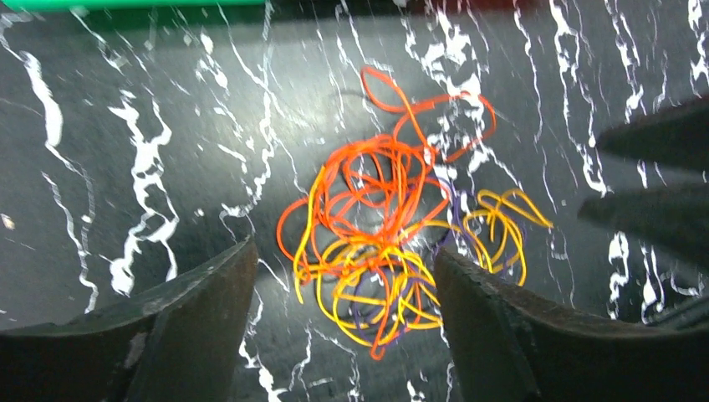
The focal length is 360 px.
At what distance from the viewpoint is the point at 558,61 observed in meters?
0.28

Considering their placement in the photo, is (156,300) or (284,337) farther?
(284,337)

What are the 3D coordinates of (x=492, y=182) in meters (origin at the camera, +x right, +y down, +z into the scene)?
(0.110, -0.016, 0.275)

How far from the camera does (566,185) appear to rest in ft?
0.97

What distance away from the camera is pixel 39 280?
0.657ft

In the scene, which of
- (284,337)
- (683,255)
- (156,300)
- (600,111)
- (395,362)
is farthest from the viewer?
(600,111)

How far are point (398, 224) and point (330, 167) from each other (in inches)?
2.48

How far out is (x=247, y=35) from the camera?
22.1 centimetres

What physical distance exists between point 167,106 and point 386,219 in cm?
15.5

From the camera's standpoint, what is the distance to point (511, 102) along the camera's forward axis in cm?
27.5

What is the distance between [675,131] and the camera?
151 millimetres

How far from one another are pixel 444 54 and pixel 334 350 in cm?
22.3

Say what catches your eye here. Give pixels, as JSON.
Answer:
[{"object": "cables", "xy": [385, 243]}]

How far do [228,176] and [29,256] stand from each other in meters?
0.12

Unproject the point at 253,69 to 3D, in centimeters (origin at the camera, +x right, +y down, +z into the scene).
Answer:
(-5.8, -8.4, 22.4)

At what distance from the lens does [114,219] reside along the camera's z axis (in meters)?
0.21

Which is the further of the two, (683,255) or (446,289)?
(683,255)

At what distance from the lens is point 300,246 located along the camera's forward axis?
234mm
